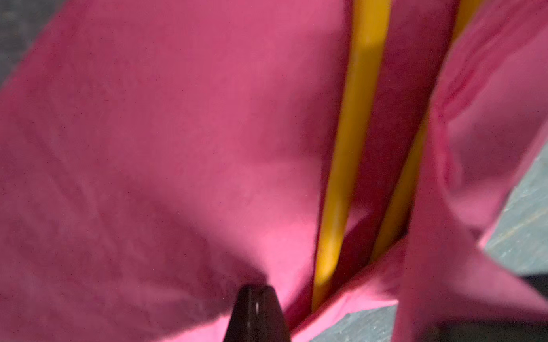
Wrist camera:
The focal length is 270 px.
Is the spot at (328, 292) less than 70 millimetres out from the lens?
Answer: No.
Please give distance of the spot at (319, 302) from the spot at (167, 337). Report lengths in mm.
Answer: 58
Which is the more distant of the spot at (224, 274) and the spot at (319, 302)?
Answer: spot at (319, 302)
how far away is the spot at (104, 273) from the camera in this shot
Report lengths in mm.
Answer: 67
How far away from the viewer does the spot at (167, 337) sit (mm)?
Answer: 88
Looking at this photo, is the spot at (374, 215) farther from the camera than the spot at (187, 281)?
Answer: Yes.
